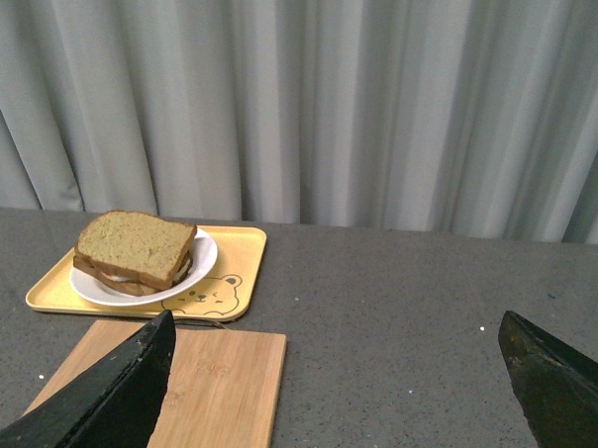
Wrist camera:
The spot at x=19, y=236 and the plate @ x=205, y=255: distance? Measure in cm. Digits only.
38.6
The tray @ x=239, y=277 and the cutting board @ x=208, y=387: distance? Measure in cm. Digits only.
21.6
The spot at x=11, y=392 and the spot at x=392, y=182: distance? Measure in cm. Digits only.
62.1
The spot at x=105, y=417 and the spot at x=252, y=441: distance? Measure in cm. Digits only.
31.1
